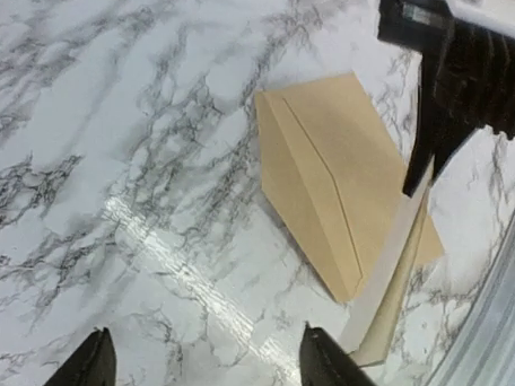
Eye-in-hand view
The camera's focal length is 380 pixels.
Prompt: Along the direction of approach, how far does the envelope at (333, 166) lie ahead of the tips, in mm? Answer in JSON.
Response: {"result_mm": 249}

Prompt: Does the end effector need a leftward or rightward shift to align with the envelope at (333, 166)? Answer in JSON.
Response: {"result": "right"}

